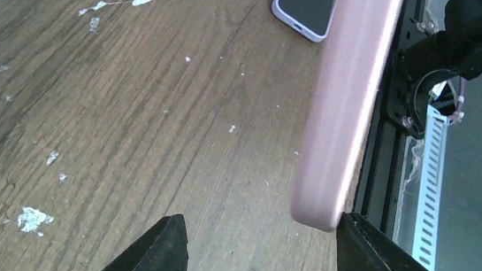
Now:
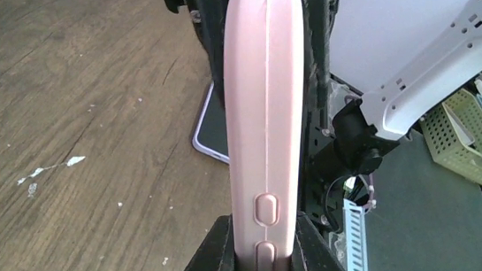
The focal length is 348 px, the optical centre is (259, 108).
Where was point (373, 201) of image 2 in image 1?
[460, 113]
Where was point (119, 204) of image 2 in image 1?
[187, 58]
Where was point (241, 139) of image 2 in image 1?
moved
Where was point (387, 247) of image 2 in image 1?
[466, 165]
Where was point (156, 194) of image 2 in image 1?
[228, 56]
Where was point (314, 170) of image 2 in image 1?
[403, 65]
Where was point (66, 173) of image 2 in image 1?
[131, 13]
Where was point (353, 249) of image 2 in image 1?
[430, 158]
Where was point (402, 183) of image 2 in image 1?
out of view
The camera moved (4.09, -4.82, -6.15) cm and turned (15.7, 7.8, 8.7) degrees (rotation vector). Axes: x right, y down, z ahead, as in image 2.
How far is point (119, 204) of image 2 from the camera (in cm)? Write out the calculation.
Same point in image 1: (187, 58)
Lens distortion: small
Corrected for the turn = (187, 58) rotated by (-15.7, -7.8, -8.7) degrees = (136, 169)
Disparity in y = 169 - 204 = -35 px
Pixels from centre = 169 - 108 = 61 px
Depth = (focal length * move down - pixels from centre * move ahead) / disparity = (348 * (-4.82) - 61 * (-6.15)) / (-35) = (-1677.36 - (-375.15)) / (-35) = -1302.21 / (-35) = 37.2 cm
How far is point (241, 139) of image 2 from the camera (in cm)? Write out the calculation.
Same point in image 1: it moved, so can't triangulate
Estimated depth: about 6.3 cm
